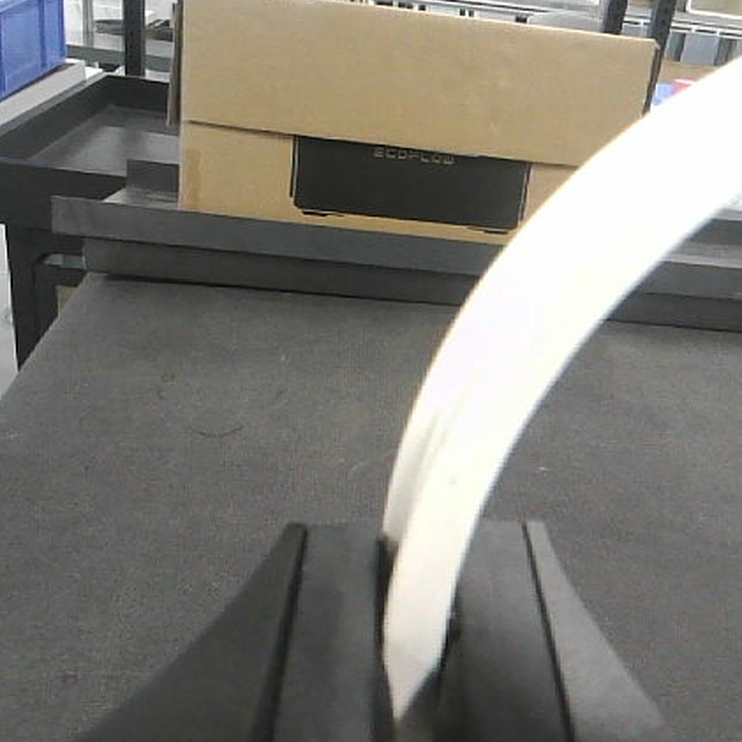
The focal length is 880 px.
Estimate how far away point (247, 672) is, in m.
0.078
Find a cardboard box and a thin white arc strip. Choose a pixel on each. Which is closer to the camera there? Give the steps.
Cardboard box: pixel (344, 115), depth ~ 88.1 cm
Thin white arc strip: pixel (667, 177), depth ~ 8.4 cm
Compare the depths: 8.4 < 88.1
Closer: thin white arc strip
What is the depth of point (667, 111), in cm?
9.1
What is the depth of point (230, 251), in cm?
89.1
